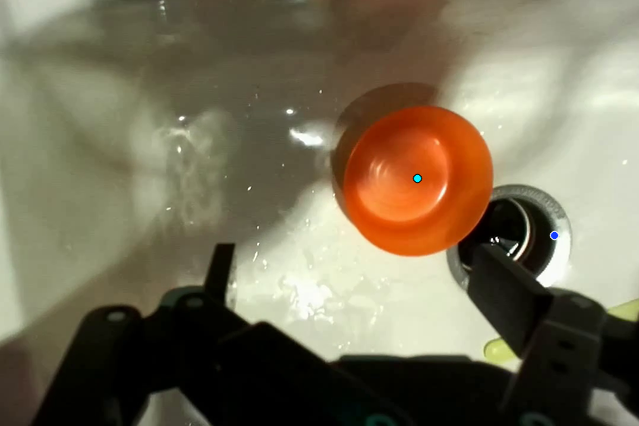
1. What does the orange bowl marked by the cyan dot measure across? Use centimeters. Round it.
12 cm
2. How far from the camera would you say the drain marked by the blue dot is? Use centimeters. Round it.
39 cm
